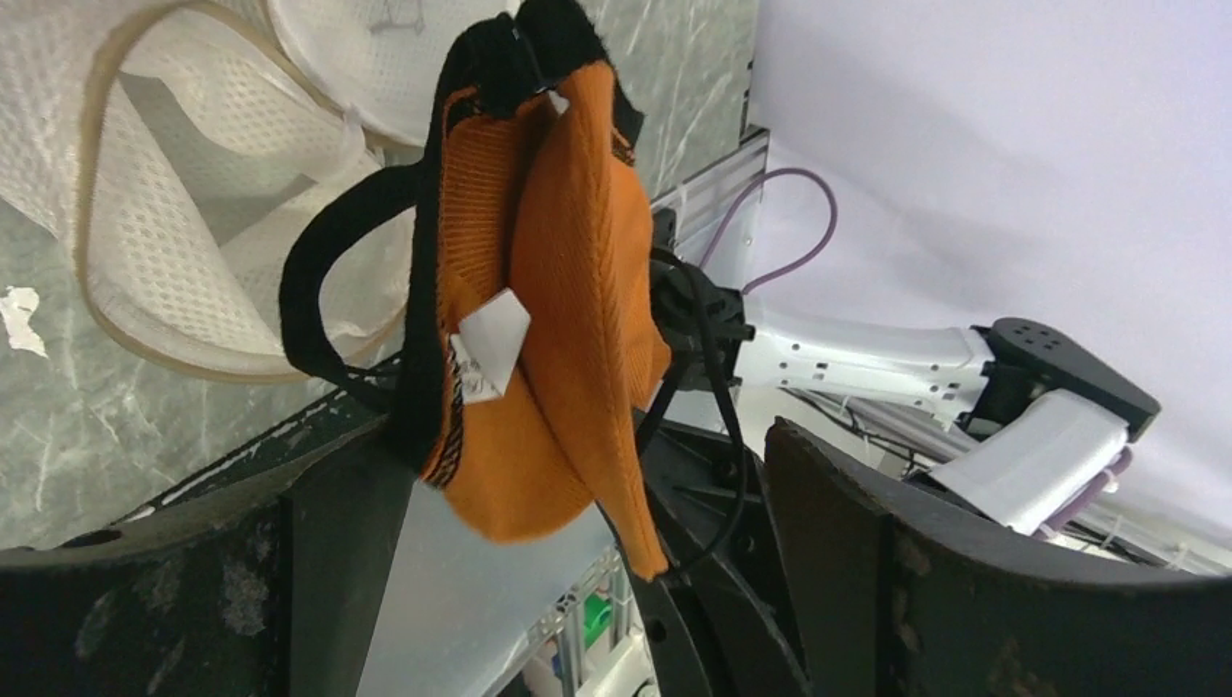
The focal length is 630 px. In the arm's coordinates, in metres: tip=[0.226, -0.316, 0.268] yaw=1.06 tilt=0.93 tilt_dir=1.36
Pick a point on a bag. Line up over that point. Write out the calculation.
Bag: pixel (218, 189)
Where the gripper would land: (588, 425)
Gap right in the picture ~ 0.024 m, after correcting for the viewing angle (in raw pixels, the point is left of the landing spot)
Gap up in the picture ~ -0.014 m, after correcting for the viewing angle (in raw pixels, the point is above the landing spot)
Picture right, in the arm's axes = (cos(yaw), sin(yaw)) = (cos(1.06), sin(1.06)) = (0.489, 0.872)
Picture up, in the arm's axes = (-sin(yaw), cos(yaw)) = (-0.872, 0.489)
Move = gap right * picture right + gap up * picture up = 0.024 * (0.489, 0.872) + (-0.014) * (-0.872, 0.489) = (0.024, 0.014) m
Target = tip + move = (0.226, -0.316) + (0.024, 0.014) = (0.250, -0.302) m
Distance to move = sqrt(0.024**2 + 0.014**2) = 0.028 m
Lined up to begin with (within 0.02 m)? 0.028 >= 0.02, so no
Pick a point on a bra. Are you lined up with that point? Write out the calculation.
Bra: pixel (560, 276)
Where the gripper would land: (588, 425)
Gap right in the picture ~ -0.001 m
Gap up in the picture ~ 0.039 m
Picture right, in the arm's axes = (cos(yaw), sin(yaw)) = (cos(1.06), sin(1.06)) = (0.489, 0.872)
Picture up, in the arm's axes = (-sin(yaw), cos(yaw)) = (-0.872, 0.489)
Move = gap right * picture right + gap up * picture up = -0.001 * (0.489, 0.872) + 0.039 * (-0.872, 0.489) = (-0.034, 0.018) m
Target = tip + move = (0.226, -0.316) + (-0.034, 0.018) = (0.192, -0.298) m
Distance to move = sqrt((-0.034)**2 + 0.018**2) = 0.038 m
Lined up (within 0.02 m)? 0.038 >= 0.02, so no
